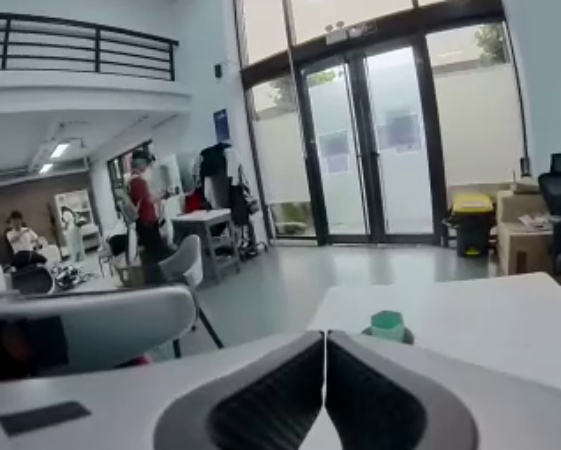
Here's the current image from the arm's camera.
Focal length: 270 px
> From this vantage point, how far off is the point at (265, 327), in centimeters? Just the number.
206.7
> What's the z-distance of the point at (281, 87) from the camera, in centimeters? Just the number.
345.1
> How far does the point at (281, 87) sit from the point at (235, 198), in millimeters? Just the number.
1670
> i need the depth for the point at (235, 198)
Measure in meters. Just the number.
3.526
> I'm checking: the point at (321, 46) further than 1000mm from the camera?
yes
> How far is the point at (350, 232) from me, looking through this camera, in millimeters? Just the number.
3417
